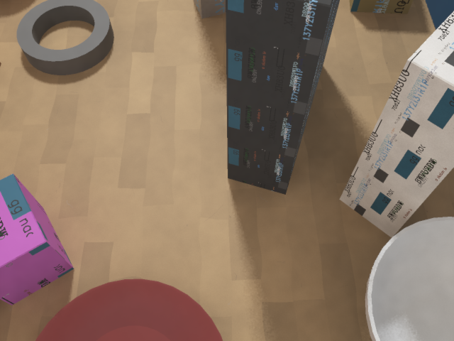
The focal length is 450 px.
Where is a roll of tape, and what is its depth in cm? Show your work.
Position in the image: (72, 56)
Opposite edges: (17, 37), (113, 37)
Size in the image = 113 - 17 = 96 px
True size ≈ 11.4 cm
Depth = focal length × true size / size in the image = 450 × 11.4 / 96 = 53.4 cm
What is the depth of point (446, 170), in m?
0.321
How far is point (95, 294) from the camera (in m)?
0.391
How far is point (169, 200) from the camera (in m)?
0.457
